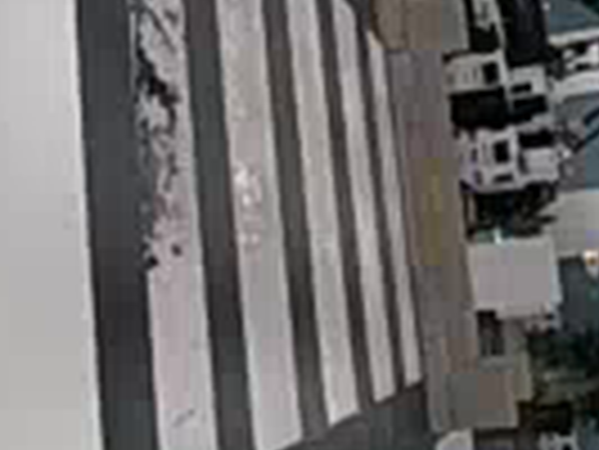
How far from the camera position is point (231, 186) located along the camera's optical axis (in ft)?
10.869

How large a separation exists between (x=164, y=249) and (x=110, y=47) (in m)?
0.580

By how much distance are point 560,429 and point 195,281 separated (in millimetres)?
12709

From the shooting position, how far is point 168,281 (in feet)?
8.998

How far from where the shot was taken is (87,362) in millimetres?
687

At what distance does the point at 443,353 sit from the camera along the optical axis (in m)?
6.885

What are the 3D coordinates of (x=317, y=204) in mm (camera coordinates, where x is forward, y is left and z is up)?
(4355, -73, 96)

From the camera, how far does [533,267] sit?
8.857 metres

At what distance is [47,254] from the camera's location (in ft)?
2.140

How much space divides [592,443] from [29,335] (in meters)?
14.886

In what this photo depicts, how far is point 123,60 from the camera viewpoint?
259.9 cm

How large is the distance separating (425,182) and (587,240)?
7598mm

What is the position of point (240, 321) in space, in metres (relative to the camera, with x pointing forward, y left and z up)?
(3.243, 0.197, -0.313)

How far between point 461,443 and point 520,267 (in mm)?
1815

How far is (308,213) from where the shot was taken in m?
4.222

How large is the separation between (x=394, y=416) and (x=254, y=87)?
2440mm

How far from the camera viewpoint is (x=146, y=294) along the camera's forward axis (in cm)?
258.2

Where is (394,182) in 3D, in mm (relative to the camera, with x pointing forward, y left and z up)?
(6313, -596, 283)
